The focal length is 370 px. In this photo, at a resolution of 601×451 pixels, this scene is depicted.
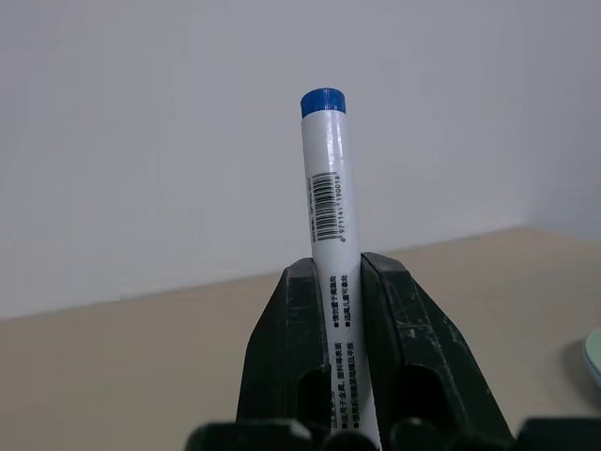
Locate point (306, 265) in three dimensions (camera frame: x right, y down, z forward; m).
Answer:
(0.001, 0.009, 0.086)

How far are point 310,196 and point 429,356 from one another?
0.050 metres

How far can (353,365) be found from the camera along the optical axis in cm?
8.4

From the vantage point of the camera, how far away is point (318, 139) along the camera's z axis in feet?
0.314

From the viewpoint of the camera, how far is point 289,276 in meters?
0.079

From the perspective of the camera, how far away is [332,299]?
87 millimetres

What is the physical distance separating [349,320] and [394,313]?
2.1 centimetres

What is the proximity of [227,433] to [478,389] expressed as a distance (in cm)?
3.9

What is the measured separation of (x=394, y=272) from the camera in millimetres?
78

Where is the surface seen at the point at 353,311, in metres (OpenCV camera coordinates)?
(0.012, 0.020, 0.087)

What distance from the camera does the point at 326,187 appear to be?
94 millimetres

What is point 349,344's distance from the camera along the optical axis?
0.279ft

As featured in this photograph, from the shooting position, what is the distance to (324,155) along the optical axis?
0.095 meters

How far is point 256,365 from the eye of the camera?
0.204ft

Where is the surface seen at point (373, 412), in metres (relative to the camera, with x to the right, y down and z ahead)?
(0.016, 0.042, 0.084)
